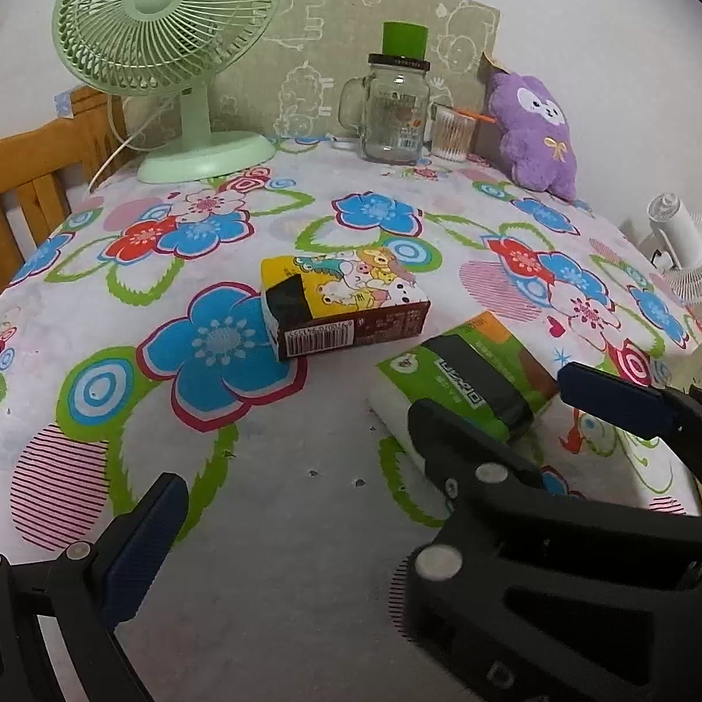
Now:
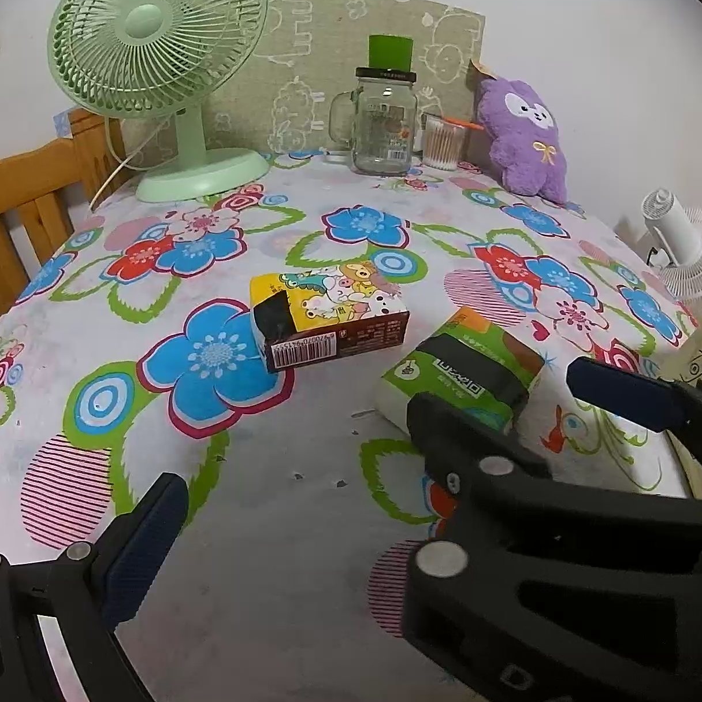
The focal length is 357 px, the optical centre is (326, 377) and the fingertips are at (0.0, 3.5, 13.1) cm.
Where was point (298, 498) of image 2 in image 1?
[314, 497]
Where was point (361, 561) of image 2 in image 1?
[382, 566]
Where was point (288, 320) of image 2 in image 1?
[303, 305]
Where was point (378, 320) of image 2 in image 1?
[398, 309]
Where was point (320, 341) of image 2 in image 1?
[336, 329]
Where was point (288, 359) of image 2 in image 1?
[302, 347]
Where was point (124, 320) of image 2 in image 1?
[123, 302]
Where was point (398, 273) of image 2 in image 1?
[413, 262]
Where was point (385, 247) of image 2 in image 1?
[398, 235]
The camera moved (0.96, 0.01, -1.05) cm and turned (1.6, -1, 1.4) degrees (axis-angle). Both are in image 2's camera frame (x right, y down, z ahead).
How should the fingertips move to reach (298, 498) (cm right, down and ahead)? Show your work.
Same point in image 1: (314, 497)
Lens distortion: small
Without the rotation = (314, 497) rotated by (-1.6, 1, -1.4) degrees = (323, 508)
Shift in x = 323 − 298 = 25 px
Pixels from centre = 323 − 326 = -3 px
Depth = (focal length × move right − pixels from centre × move ahead) ÷ shift = (357 × 0.96 − (-3) × (-1.05)) ÷ 25 = (342.72 − 3.15) ÷ 25 = 339.57 ÷ 25 = 13.6 cm
Right of the camera ≈ -1.1 cm
Down from the camera ≈ 4.8 cm
From the fingertips = (right, down, depth) − fingertips = (-1.1, 4.8, 13.6) − (0.0, 3.5, 13.1) = (-1.1, 1.3, 0.5) cm
Between the fingers? maybe
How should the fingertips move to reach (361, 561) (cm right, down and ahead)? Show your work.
Same point in image 1: (382, 566)
Lens distortion: too large to triangulate
Depth by eye ≈ 11.5 cm
Right of the camera ≈ 1.2 cm
Down from the camera ≈ 6.6 cm
From the fingertips = (right, down, depth) − fingertips = (1.2, 6.6, 11.5) − (0.0, 3.5, 13.1) = (1.2, 3.1, -1.6) cm
Between the fingers? no
